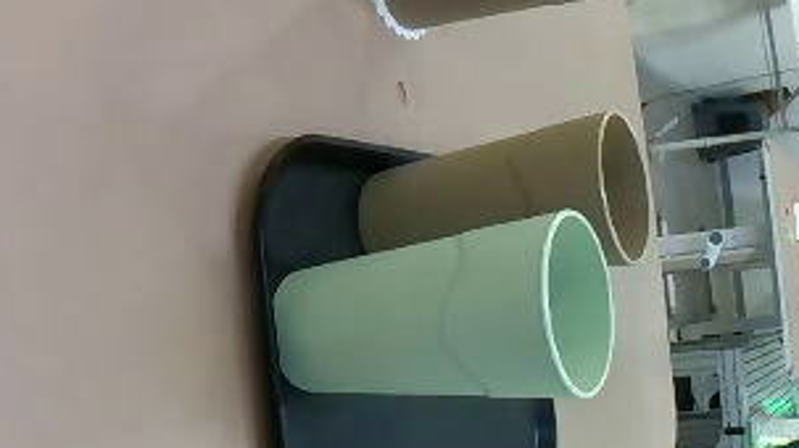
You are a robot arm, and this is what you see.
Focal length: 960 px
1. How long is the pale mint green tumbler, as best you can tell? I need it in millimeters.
170 millimetres
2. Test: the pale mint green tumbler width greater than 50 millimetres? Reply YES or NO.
YES
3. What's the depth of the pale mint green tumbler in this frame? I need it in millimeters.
409 millimetres
